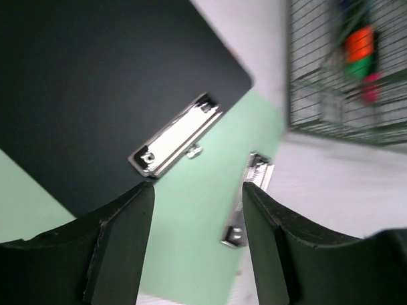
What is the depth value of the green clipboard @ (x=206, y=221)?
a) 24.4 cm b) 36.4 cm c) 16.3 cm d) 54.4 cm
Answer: a) 24.4 cm
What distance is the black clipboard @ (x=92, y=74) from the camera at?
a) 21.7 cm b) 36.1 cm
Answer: a) 21.7 cm
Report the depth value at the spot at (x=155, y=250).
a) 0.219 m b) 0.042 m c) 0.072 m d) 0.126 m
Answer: a) 0.219 m
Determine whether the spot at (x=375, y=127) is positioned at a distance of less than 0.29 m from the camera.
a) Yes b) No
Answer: b) No
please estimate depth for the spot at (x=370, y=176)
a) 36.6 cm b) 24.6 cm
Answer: a) 36.6 cm
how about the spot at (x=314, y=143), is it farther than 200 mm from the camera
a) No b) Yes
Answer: b) Yes
